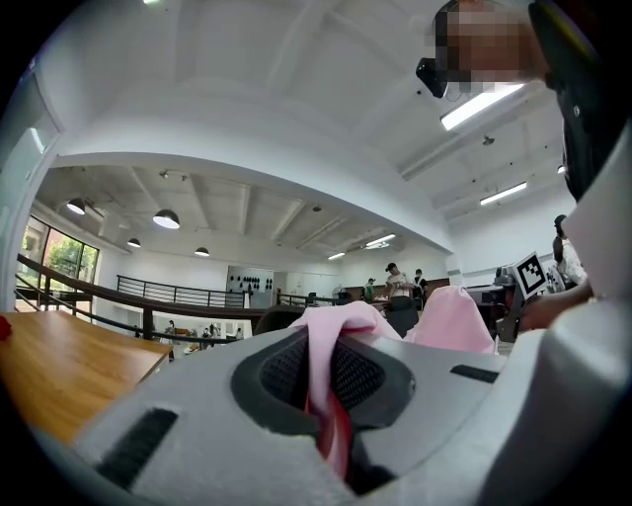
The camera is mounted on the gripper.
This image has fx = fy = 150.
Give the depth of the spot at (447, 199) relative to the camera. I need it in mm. 3331 millimeters
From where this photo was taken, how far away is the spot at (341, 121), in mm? 2044 millimeters
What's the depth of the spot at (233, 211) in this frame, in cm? 483.8 centimeters
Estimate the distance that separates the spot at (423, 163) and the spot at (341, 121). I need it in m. 1.917 meters
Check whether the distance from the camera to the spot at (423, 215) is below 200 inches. Yes
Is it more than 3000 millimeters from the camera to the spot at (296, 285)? Yes
